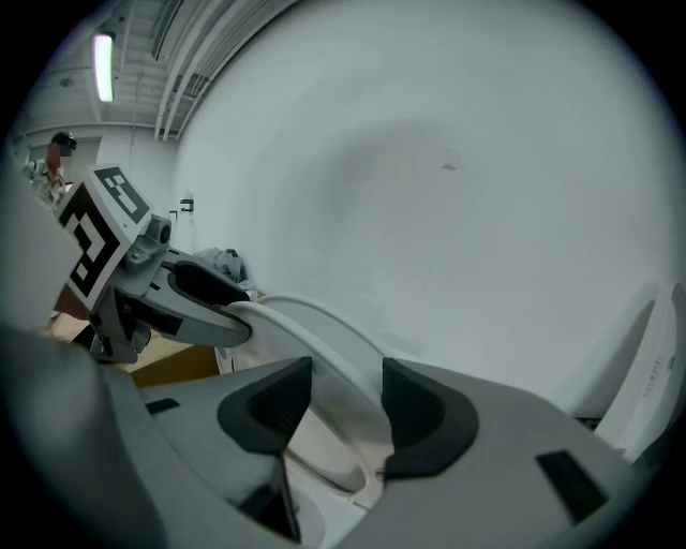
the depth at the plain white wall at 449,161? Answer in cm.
Roughly 23.3 cm from the viewpoint.
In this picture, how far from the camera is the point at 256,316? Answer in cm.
It's roughly 14.0 cm from the lens.
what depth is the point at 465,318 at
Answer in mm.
270 mm.
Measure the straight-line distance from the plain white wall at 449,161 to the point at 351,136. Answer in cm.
23.0 cm
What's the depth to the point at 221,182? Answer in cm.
66.0 cm or so.
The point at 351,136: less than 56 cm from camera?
Yep.
